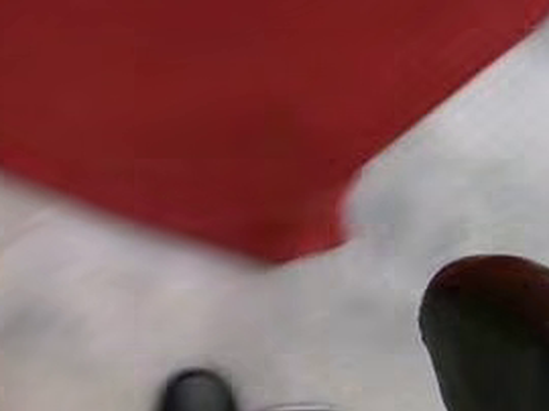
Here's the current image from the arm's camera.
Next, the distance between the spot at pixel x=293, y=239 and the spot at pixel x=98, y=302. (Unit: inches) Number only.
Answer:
6.1
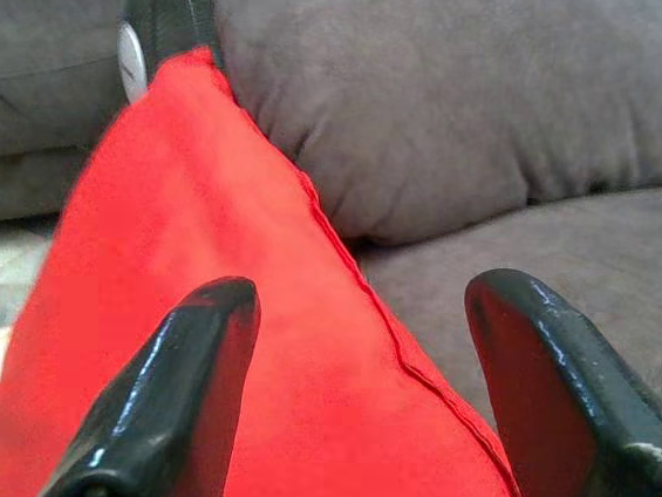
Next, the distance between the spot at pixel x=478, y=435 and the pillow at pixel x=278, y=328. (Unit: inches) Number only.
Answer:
3.1
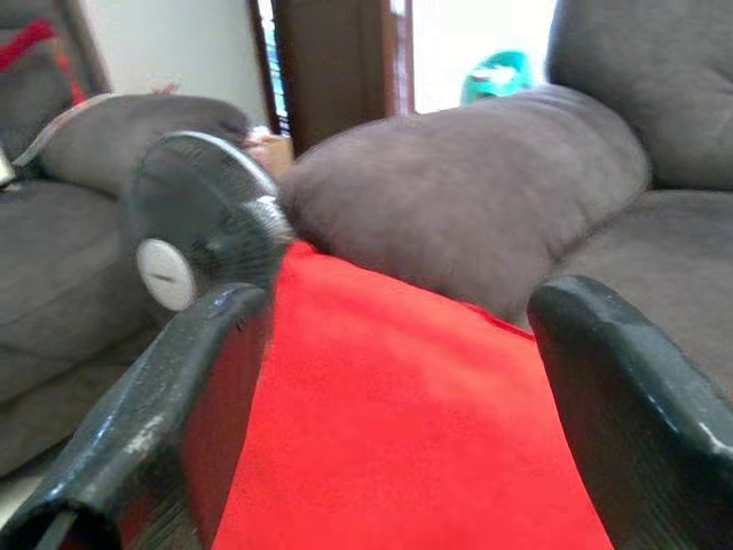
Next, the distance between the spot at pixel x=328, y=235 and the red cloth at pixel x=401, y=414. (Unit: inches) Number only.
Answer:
7.3
